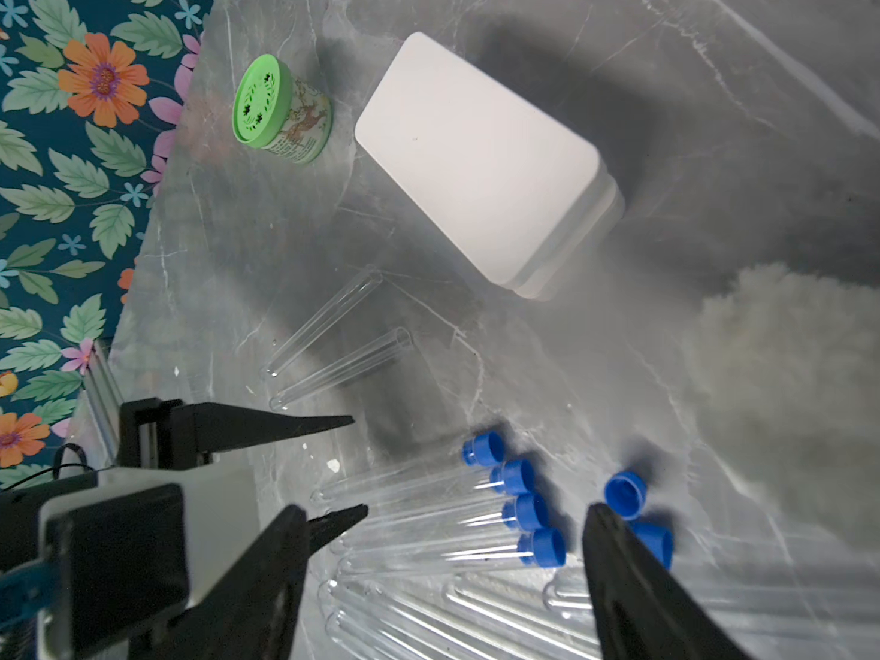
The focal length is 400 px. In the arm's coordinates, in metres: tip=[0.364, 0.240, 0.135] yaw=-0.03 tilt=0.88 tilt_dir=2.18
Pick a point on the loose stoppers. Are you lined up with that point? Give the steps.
Loose stoppers: pixel (625, 493)
Spot straight below the gripper: (586, 459)
Gap right in the image ≈ 0.018 m
Gap up in the image ≈ -0.010 m
Image right, in the arm's axes = (cos(yaw), sin(yaw)) = (cos(-0.03), sin(-0.03)) = (1.000, -0.030)
Image up, in the arm's axes = (-sin(yaw), cos(yaw)) = (0.030, 1.000)
Move = gap right × image right + gap up × image up = 0.018 × (1.000, -0.030) + (-0.010) × (0.030, 1.000) = (0.018, -0.011) m
New position = tip + move = (0.364, 0.240) + (0.018, -0.011) = (0.382, 0.229) m
Distance to move = √(0.018² + (-0.011)²) = 0.021 m
Lined up (within 0.02 m)? 0.021 ≥ 0.02, so no
